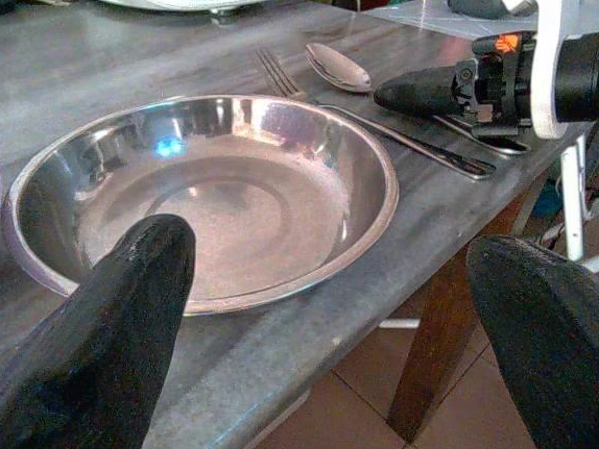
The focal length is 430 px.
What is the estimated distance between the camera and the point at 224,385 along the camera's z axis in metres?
0.15

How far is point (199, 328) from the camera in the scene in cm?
16.4

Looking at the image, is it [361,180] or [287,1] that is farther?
[287,1]

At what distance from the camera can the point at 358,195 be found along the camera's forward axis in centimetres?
21.4

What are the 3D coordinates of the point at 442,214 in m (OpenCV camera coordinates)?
(0.075, -0.006, 0.221)

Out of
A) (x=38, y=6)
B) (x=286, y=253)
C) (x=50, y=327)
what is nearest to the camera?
(x=50, y=327)

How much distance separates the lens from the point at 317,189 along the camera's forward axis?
229 mm

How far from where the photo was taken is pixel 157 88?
34.7cm

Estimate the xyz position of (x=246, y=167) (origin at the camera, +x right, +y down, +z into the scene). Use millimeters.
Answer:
(-30, -33, 243)

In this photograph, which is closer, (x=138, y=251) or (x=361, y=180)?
(x=138, y=251)

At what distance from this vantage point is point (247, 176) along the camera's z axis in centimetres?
23.9

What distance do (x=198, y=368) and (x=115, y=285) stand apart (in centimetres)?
9.3

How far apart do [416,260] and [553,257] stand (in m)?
0.12

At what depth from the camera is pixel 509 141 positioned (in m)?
0.27

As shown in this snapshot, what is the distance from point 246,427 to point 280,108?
174 mm

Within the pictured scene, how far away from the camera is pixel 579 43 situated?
211mm

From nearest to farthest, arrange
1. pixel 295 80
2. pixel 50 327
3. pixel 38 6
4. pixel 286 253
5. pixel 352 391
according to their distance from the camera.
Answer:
pixel 50 327
pixel 286 253
pixel 295 80
pixel 38 6
pixel 352 391

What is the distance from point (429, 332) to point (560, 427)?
1.922 feet

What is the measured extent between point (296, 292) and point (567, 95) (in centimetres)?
17.8

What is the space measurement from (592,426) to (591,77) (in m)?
0.20

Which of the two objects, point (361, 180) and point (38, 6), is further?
point (38, 6)

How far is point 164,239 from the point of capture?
0.277 ft

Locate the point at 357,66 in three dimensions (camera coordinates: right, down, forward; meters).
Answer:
(0.050, -0.137, 0.364)
